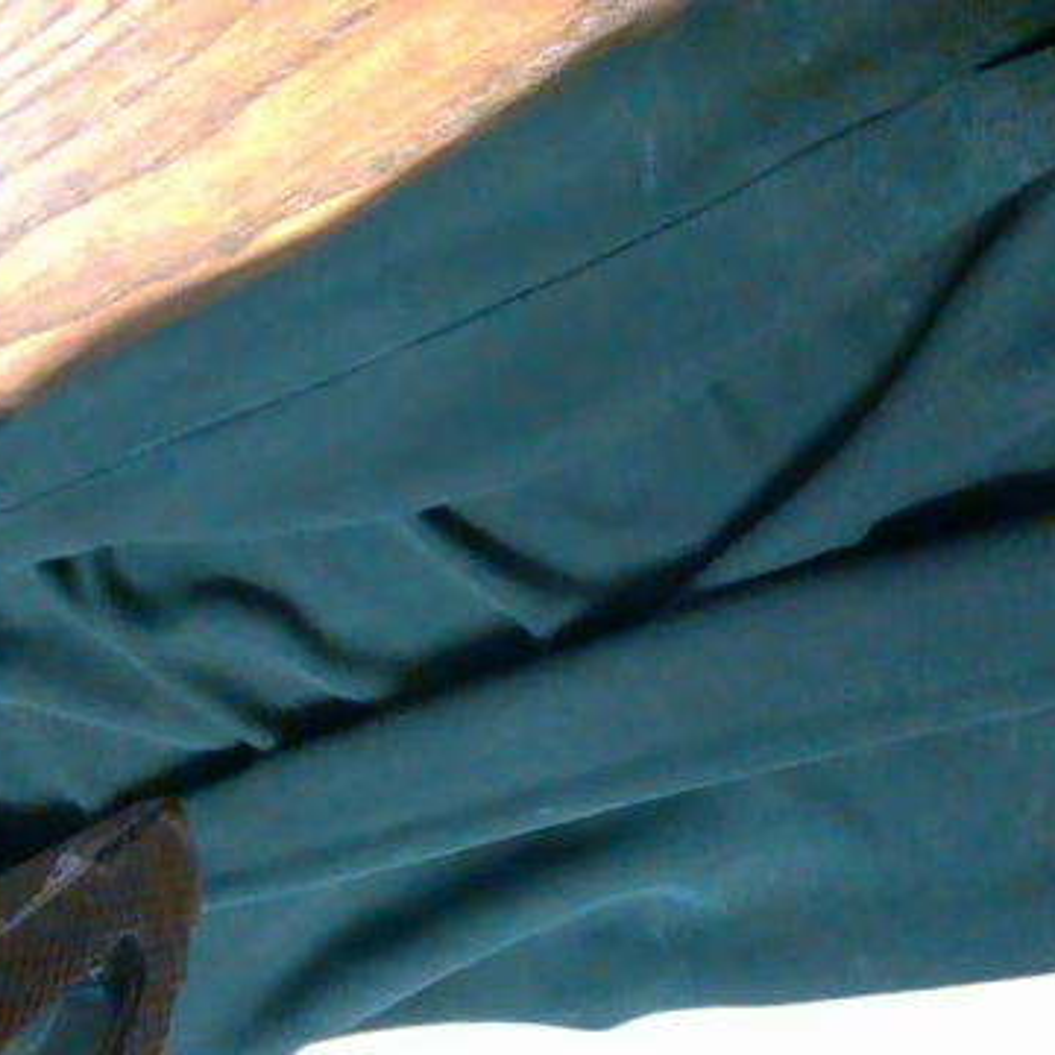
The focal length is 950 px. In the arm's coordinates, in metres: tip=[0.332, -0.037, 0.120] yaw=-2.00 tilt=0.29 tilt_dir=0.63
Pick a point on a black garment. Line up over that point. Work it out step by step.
Black garment: at (783, 502)
Where the gripper would land: (795, 527)
Error right in the picture ≈ -0.003 m
Error up in the picture ≈ 0.005 m
Picture right, in the arm's axes = (cos(yaw), sin(yaw)) = (cos(-2.00), sin(-2.00)) = (-0.416, -0.909)
Picture up, in the arm's axes = (-sin(yaw), cos(yaw)) = (0.909, -0.416)
Move = error right * picture right + error up * picture up = -0.003 * (-0.416, -0.909) + 0.005 * (0.909, -0.416) = (0.006, 0.001) m
New position = tip + move = (0.332, -0.037) + (0.006, 0.001) = (0.338, -0.036) m
Length of the move = sqrt(0.006^2 + 0.001^2) = 0.006 m
Already lined up (within 0.02 m)? 0.006 < 0.02, so yes
